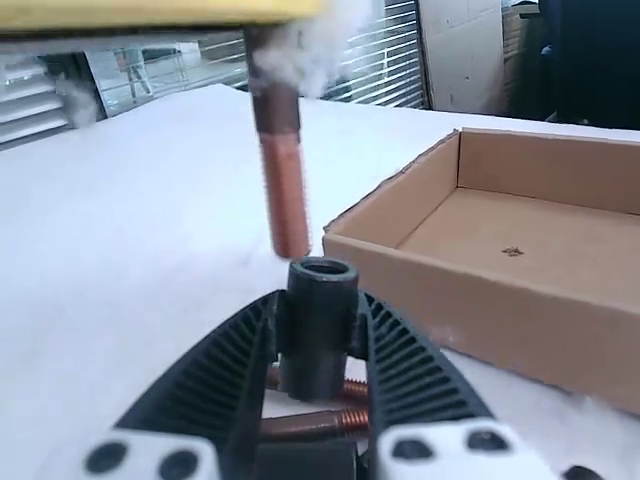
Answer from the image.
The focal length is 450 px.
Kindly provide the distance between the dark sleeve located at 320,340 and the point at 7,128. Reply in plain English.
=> Somewhere around 0.637 meters.
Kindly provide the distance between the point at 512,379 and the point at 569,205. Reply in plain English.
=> Somewhere around 0.152 meters.
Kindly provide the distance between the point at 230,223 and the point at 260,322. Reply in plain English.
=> Somewhere around 0.225 meters.
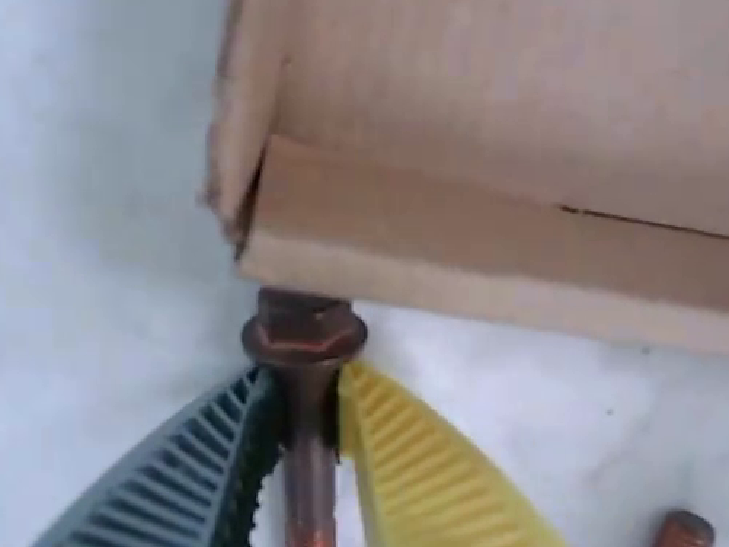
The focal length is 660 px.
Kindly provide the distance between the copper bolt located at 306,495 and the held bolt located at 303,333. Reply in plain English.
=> Somewhere around 0.031 meters.
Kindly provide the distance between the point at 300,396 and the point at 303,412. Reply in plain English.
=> Somewhere around 0.003 meters.
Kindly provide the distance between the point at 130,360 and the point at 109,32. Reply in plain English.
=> Somewhere around 0.056 meters.
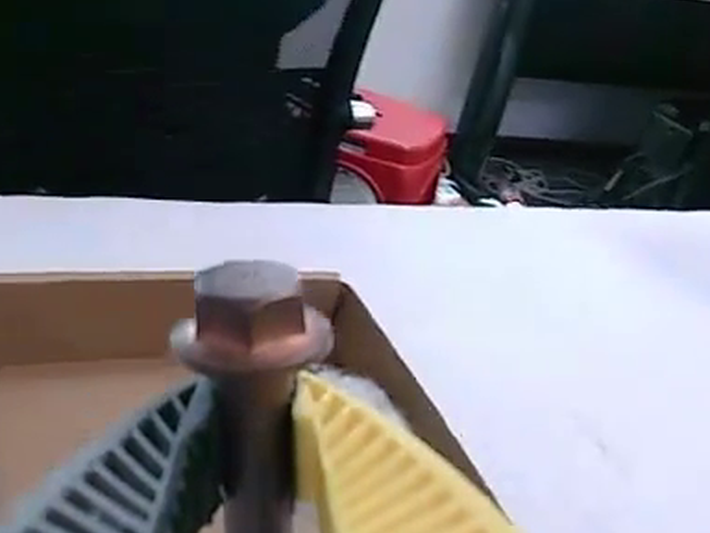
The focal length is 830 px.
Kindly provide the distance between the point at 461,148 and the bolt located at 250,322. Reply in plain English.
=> Somewhere around 2.235 meters.
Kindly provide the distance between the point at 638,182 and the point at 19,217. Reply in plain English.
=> Somewhere around 2.148 meters.
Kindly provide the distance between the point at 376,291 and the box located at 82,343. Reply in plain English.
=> Somewhere around 0.178 meters.
